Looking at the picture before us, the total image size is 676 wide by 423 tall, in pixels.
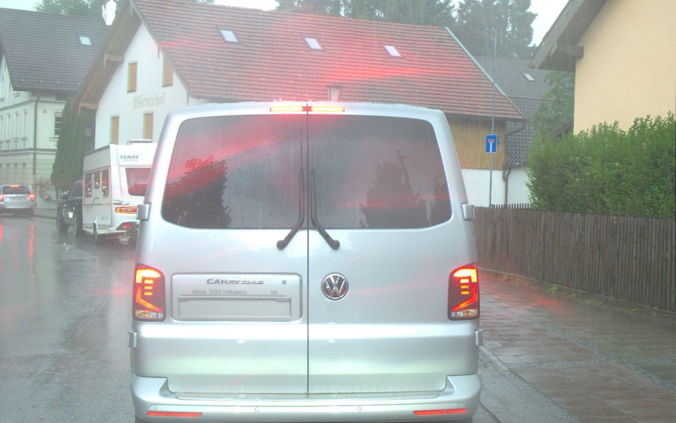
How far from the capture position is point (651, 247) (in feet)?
45.7

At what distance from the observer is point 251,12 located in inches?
2070

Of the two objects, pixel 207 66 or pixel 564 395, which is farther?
pixel 207 66

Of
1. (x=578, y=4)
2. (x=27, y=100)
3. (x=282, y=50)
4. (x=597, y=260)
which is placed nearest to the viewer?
(x=597, y=260)

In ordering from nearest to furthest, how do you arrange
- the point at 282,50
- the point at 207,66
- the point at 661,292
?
the point at 661,292, the point at 207,66, the point at 282,50

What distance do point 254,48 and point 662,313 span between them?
37.9 metres

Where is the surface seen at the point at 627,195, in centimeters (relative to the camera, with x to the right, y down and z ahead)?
(360, -14, 1486)

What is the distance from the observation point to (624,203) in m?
14.9

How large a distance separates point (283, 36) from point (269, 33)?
2.02 ft

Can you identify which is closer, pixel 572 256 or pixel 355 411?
pixel 355 411

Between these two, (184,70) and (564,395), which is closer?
(564,395)

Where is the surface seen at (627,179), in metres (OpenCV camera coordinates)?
(3.60, -0.34, 14.87)

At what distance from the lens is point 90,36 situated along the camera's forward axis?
2955 inches

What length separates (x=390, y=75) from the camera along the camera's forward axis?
51.1 metres

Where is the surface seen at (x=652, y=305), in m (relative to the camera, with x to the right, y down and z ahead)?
(3.61, 1.11, 13.74)

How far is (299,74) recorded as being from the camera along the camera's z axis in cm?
4874

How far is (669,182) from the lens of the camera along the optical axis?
13.6 meters

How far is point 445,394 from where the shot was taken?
590 centimetres

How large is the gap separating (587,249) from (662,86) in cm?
613

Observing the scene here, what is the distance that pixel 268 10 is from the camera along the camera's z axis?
2092 inches

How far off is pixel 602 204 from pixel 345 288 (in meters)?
10.4

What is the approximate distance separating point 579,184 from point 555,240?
0.98m

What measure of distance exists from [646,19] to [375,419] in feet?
55.5
